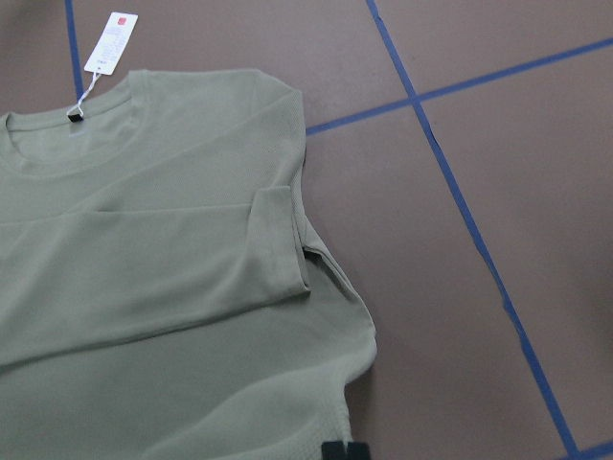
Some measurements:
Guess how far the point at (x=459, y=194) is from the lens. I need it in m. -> 0.484 meters
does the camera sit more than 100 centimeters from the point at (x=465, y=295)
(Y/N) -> N
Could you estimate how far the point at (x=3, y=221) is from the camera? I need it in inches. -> 19.7 inches
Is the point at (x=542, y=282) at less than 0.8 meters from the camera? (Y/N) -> Y
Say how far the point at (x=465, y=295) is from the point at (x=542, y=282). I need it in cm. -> 7.8 centimeters
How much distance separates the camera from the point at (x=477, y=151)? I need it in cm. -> 49.9 centimeters
